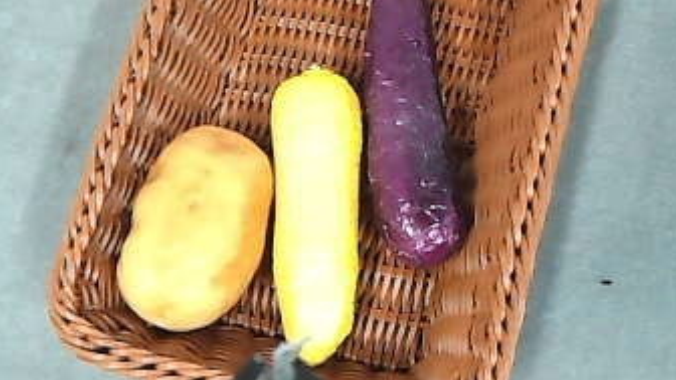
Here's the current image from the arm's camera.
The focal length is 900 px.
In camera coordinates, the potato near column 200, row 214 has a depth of 0.384 m.
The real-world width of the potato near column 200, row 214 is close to 0.057 m.
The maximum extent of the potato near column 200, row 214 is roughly 0.091 m.
